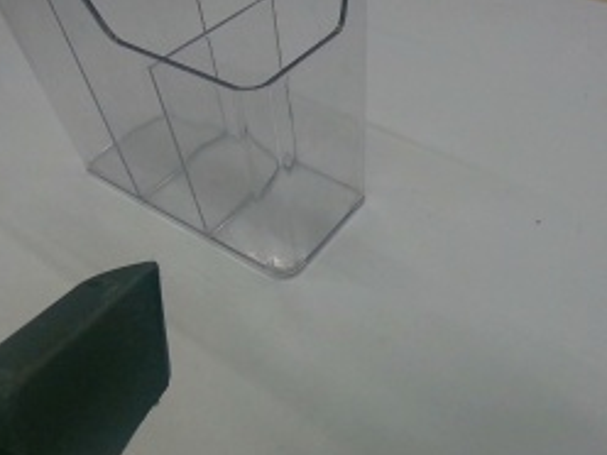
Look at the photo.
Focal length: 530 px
Looking through the camera, the organiser @ (199, 91) is about 16.1 cm away.
Taking point (326, 299) as the reference, point (427, 125) is farther away by 6.6 cm.
distance from the organiser @ (199, 91) to point (204, 426) is roughly 10.5 cm
The z-distance from the camera to point (277, 94) is 15.4 cm.
